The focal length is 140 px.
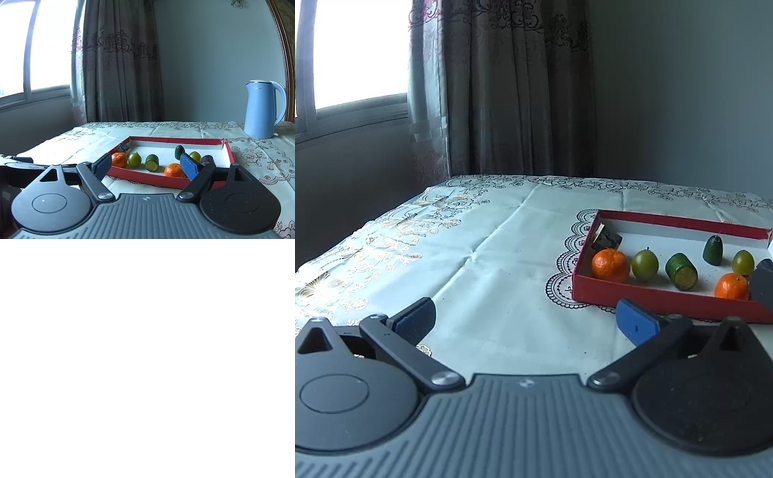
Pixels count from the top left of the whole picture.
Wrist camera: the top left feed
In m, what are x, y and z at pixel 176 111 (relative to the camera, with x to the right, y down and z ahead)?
(0.303, -0.110, 1.403)

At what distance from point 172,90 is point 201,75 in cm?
34.2

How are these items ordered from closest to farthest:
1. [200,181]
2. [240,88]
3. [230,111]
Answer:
[200,181]
[240,88]
[230,111]

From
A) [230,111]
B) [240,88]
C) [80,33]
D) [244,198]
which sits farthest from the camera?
[230,111]

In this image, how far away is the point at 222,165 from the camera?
29.6cm

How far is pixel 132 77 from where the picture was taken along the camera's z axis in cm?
111.7

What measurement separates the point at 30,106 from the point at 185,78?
4.447 ft

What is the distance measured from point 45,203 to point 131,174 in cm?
24.3

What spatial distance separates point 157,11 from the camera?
1.21 m

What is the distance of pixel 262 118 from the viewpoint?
1.302ft

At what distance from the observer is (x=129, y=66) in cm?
107.8

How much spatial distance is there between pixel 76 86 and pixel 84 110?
0.654 ft

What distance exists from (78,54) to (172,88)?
94.3 cm

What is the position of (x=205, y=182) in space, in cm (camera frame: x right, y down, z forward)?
(3.3, 3.3, 6.7)

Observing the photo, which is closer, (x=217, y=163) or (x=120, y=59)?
(x=217, y=163)

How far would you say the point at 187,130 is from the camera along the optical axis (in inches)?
23.63

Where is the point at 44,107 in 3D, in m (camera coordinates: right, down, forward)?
(-0.751, -0.113, 0.805)

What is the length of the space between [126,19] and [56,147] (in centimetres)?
115.1

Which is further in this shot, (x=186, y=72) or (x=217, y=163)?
(x=186, y=72)

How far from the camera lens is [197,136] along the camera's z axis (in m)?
0.51

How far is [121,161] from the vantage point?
0.33 m

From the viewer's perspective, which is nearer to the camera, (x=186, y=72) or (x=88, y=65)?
(x=88, y=65)

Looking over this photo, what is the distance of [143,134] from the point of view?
57.8 centimetres
